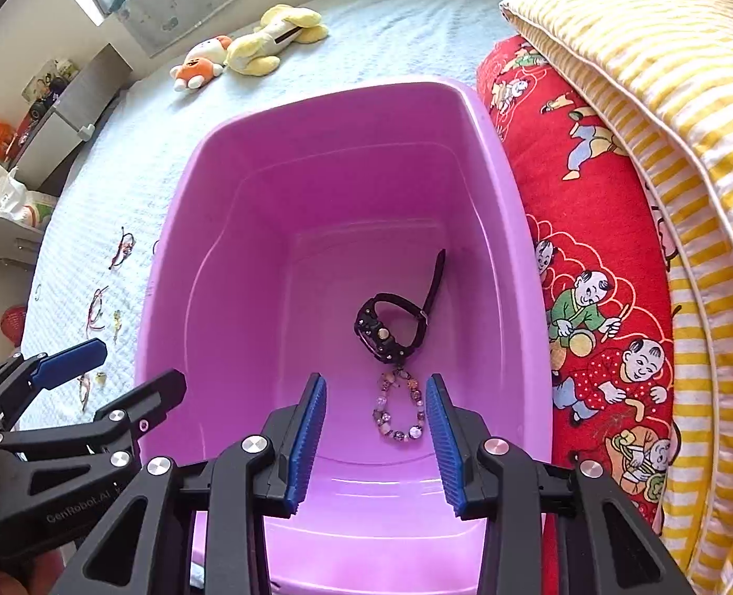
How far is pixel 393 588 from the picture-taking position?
0.377 feet

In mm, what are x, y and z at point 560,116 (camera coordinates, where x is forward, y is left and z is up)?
(171, -136, 130)

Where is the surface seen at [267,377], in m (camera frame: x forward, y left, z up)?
(0.340, 0.110, -0.088)

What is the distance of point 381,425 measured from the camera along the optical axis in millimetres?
312

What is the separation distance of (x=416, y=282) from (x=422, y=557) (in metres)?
0.273

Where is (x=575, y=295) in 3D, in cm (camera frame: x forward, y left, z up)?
(14.7, -11.2, 0.2)

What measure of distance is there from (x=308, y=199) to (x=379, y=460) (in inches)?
11.63

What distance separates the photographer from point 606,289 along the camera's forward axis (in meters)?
0.129

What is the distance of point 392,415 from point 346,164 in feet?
0.849

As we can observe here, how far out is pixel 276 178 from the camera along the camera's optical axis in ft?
1.032

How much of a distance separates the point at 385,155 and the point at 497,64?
167 mm

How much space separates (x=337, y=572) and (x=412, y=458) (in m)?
0.177

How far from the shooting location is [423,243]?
0.369 metres

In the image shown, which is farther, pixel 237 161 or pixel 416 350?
pixel 416 350

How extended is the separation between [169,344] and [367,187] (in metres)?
0.247

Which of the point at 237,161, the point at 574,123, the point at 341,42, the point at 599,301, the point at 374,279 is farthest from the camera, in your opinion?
the point at 341,42

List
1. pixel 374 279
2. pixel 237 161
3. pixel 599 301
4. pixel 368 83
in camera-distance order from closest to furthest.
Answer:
pixel 599 301, pixel 368 83, pixel 237 161, pixel 374 279

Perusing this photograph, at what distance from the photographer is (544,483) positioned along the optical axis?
2.55 inches

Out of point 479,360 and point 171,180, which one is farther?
point 171,180

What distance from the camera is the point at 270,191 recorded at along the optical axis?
33.1 cm

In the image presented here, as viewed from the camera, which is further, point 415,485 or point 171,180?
point 171,180

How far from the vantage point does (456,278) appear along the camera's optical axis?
331mm

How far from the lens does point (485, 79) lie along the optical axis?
276mm
